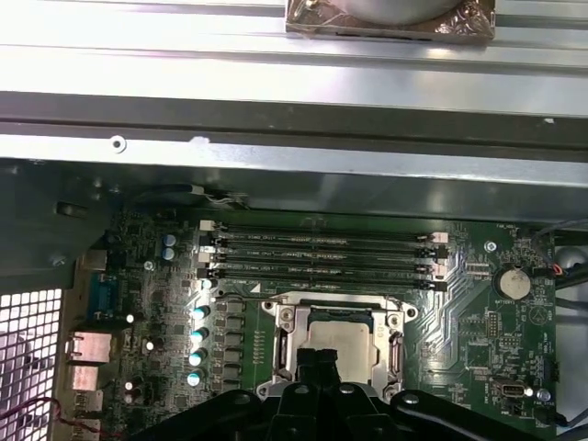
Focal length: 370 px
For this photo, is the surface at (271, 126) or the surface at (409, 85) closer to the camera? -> surface at (271, 126)
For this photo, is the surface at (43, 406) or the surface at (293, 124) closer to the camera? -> surface at (293, 124)
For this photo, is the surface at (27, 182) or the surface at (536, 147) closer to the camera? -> surface at (536, 147)
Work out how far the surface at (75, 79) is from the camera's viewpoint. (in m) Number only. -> 0.282
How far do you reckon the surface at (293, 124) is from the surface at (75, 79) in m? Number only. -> 0.264
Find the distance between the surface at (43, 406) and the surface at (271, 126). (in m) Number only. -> 0.206
